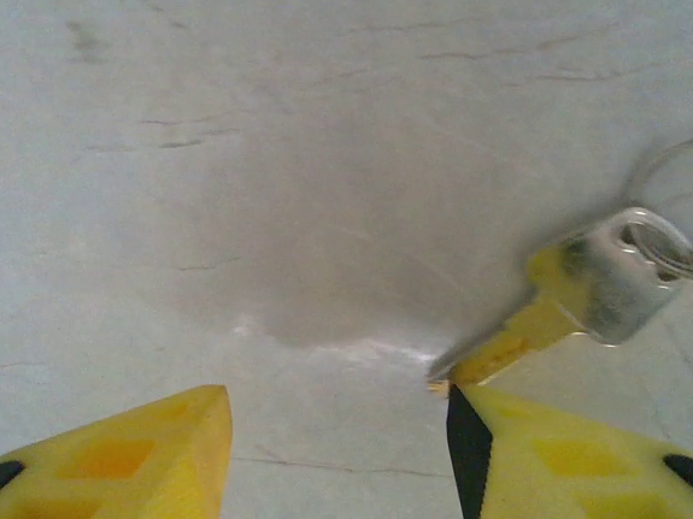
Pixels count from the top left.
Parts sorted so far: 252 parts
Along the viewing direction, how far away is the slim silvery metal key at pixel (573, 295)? 83 mm.
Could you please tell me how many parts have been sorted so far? 252 parts
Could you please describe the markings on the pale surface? It has thin, dark, irregular lines running across it, like veins or cracks.
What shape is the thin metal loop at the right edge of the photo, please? It is curved and rounded, like a ring.
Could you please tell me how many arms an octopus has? An octopus has eight arms.
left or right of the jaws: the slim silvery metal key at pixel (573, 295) Right.
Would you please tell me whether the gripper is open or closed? It is open.
